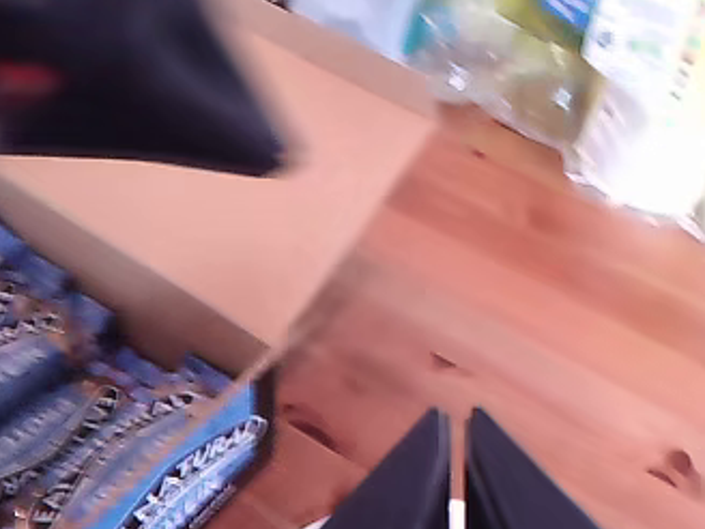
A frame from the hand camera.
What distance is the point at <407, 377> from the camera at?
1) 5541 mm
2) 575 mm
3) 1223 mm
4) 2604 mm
2
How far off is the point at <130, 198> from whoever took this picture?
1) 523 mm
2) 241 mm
1
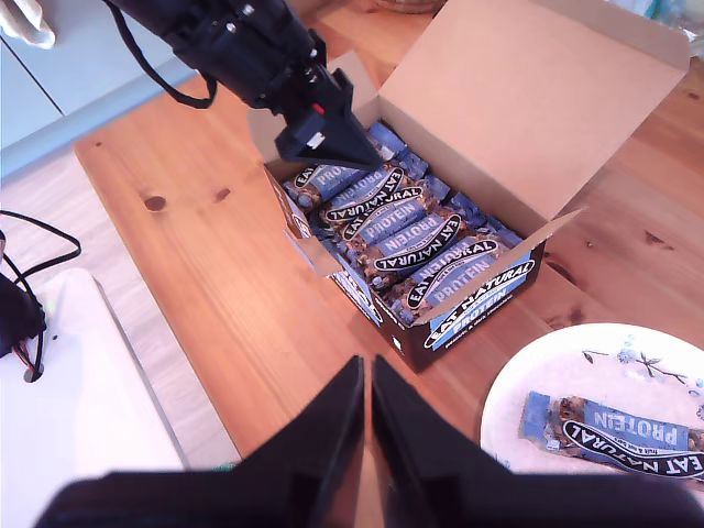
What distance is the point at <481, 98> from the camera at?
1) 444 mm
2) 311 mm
1
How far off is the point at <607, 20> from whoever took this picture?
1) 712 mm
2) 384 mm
2
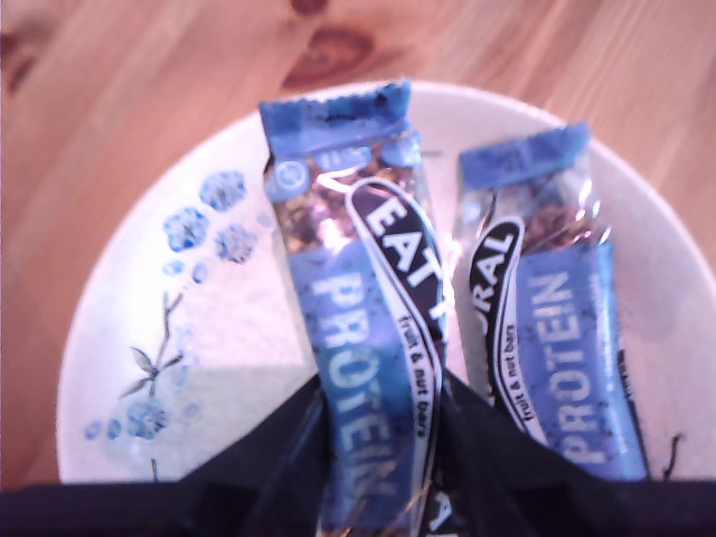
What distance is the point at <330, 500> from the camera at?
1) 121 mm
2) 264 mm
1
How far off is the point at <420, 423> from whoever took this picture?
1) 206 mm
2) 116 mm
2
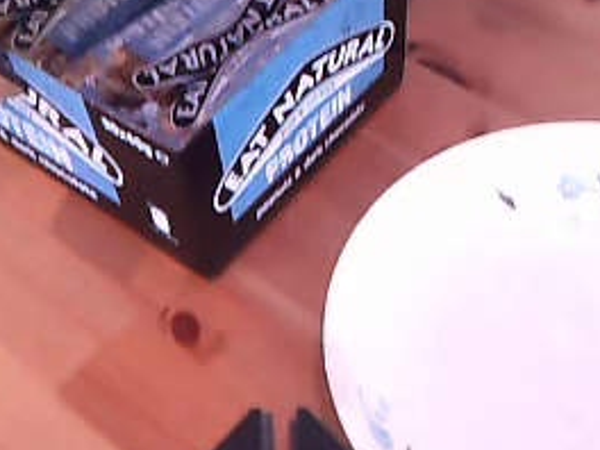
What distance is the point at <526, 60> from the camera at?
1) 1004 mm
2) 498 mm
2
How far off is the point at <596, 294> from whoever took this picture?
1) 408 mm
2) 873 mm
1
